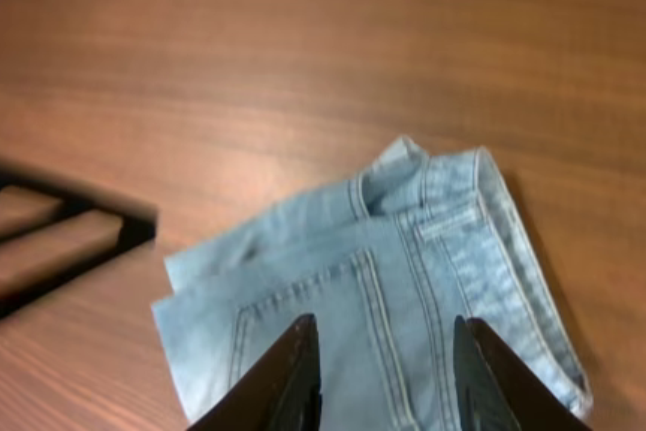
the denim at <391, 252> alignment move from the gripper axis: left 0.6 centimetres, then down 12.7 centimetres
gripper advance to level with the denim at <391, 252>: 20.9 centimetres
